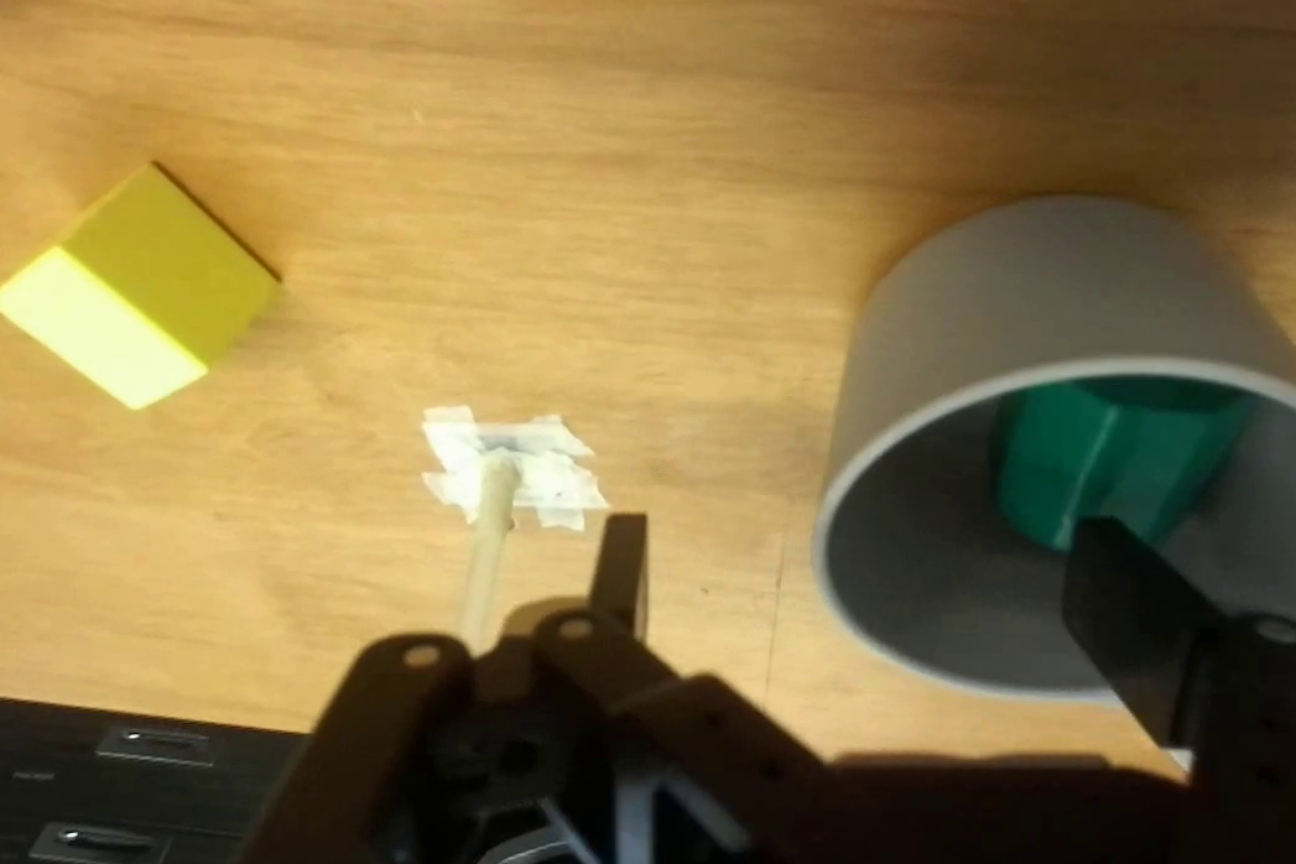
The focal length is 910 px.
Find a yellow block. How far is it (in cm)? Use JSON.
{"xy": [136, 298], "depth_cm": 17.6}
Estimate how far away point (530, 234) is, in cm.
18.5
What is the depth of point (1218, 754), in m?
0.09
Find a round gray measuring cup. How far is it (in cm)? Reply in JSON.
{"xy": [1066, 289], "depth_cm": 13.5}
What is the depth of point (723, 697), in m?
0.10
